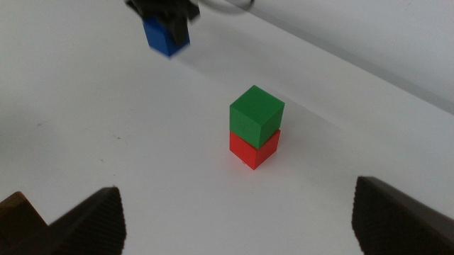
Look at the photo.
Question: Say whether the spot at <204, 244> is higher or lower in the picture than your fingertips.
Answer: Lower

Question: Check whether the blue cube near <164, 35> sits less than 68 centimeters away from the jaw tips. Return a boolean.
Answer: True

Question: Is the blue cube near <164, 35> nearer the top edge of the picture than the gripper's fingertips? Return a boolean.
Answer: True

